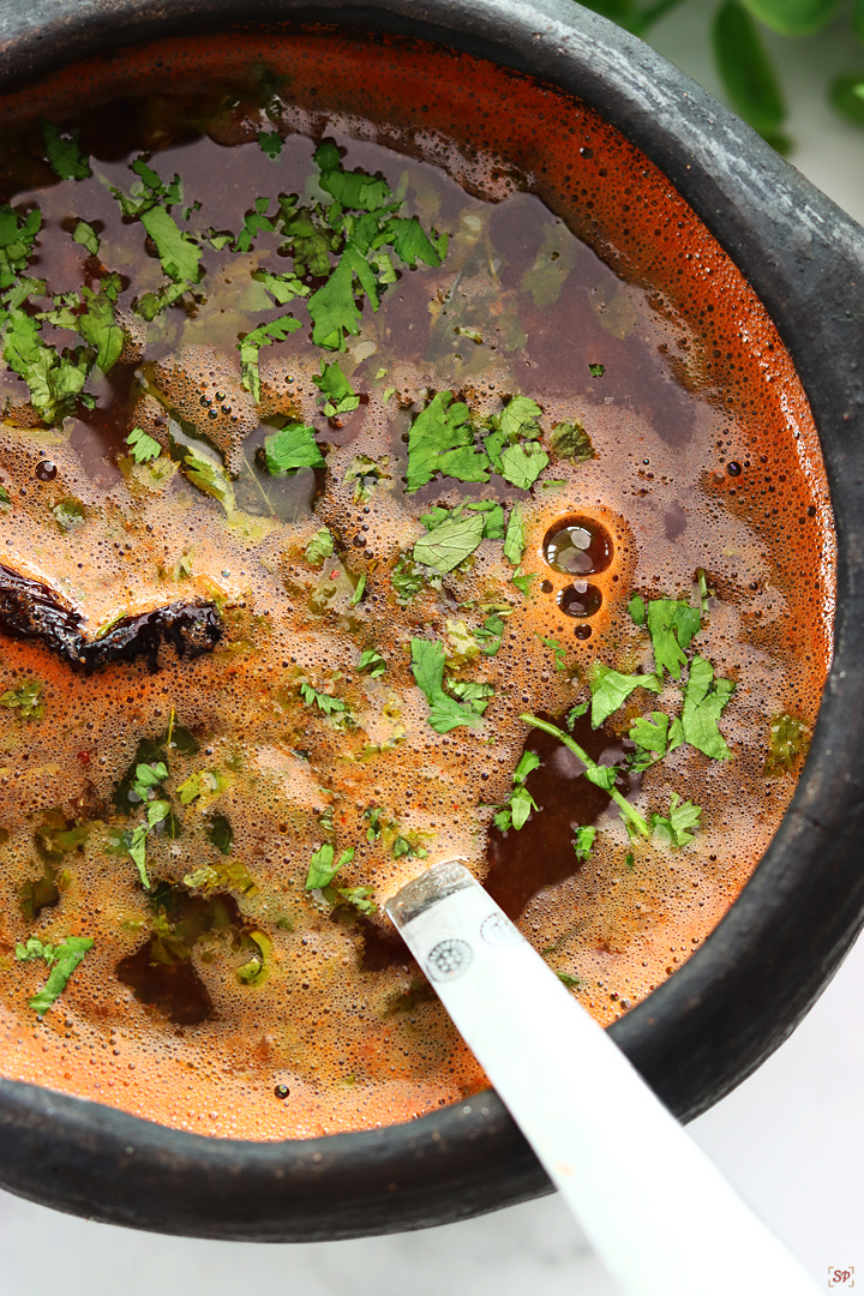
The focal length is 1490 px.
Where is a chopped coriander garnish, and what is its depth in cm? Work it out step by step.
Pixel: (593, 773)
Edges: (537, 715), (649, 833)
Span in pixels = √((649 - 537)² + (833 - 715)²) = 163 px
Actual span ≈ 2.7 cm
Distance = focal length · actual span / span in pixels = 1490 · 2.7 / 163 = 24.7 cm
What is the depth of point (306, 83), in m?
0.239
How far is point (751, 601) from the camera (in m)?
0.246
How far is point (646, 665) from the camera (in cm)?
24.8
